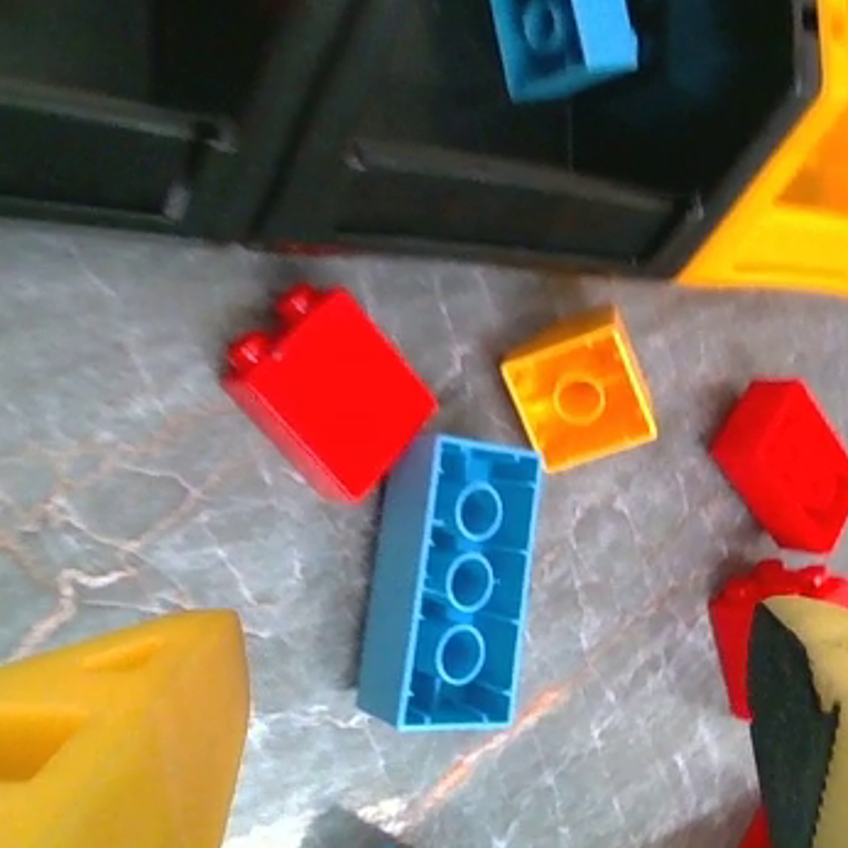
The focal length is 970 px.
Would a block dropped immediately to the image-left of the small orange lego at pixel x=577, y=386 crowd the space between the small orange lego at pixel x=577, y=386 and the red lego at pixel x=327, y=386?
Yes.
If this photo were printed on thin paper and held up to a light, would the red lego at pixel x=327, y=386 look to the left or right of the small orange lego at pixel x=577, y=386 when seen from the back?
Right.
